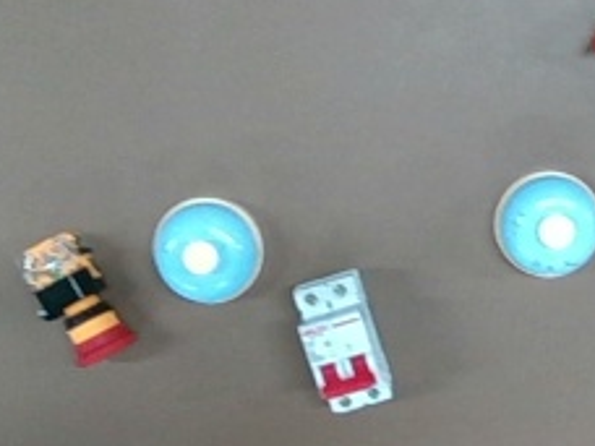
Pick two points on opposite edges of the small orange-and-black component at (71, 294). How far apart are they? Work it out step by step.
True size ≈ 7.7 cm
Endpoints: (43, 240), (104, 359)
Size in pixels = sqrt((104 - 43)^2 + (359 - 240)^2) = 134 px
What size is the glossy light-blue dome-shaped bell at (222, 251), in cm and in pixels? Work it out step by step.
True size ≈ 6.3 cm
Endpoints: (152, 251), (262, 251)
Size in pixels = 262 - 152 = 110 px
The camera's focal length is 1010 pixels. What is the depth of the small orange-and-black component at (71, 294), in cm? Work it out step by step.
Distance from the camera = focal length * true size / size in pixels = 1010 * 7.7 / 134 = 58.0 cm
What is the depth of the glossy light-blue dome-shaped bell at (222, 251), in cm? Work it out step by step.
Distance from the camera = focal length * true size / size in pixels = 1010 * 6.3 / 110 = 57.8 cm
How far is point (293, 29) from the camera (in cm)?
59.0
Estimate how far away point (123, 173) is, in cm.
60.3
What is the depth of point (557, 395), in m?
0.642
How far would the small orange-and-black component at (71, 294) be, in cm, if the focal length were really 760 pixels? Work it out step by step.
Distance from the camera = focal length * true size / size in pixels = 760 * 7.7 / 134 = 43.7 cm
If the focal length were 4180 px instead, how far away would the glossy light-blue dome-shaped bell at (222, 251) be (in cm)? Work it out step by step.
Distance from the camera = focal length * true size / size in pixels = 4180 * 6.3 / 110 = 239.4 cm
